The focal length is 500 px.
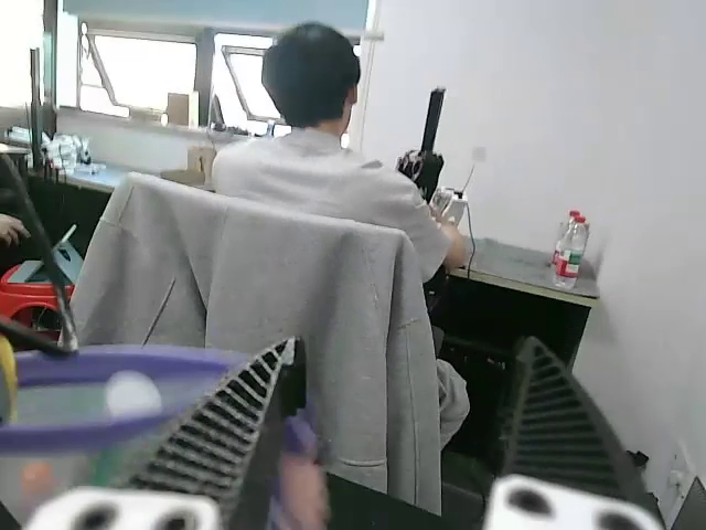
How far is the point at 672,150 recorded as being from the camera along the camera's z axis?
142.4 cm

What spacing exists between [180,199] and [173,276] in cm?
11.8

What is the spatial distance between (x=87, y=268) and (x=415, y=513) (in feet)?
1.84

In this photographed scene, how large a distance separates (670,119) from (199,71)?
5.904 ft

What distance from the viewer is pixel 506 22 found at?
1.68 m

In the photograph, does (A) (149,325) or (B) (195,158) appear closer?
(A) (149,325)

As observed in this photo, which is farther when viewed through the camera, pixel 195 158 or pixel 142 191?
pixel 195 158

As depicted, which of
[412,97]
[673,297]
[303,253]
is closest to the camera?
[303,253]

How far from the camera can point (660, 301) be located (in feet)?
4.66

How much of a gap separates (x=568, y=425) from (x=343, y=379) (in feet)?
2.09

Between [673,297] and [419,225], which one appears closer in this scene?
[419,225]

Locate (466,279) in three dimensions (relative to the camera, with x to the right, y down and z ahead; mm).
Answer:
(380, 62, 1594)

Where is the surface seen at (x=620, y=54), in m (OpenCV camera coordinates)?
(0.849, -0.638, 1.557)

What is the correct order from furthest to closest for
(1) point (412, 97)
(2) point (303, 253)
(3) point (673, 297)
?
(1) point (412, 97) > (3) point (673, 297) > (2) point (303, 253)

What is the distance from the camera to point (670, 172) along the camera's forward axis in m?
1.42

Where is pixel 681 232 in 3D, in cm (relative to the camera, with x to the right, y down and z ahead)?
(91.4, -7.6, 137.3)

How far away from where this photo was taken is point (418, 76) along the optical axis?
183.4 cm

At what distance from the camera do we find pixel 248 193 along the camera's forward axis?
858 mm

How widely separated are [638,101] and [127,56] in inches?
82.59

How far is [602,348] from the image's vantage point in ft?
5.24

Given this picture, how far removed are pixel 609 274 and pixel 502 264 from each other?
34.5 cm

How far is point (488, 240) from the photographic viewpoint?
71.77 inches

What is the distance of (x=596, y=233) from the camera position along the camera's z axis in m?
1.65
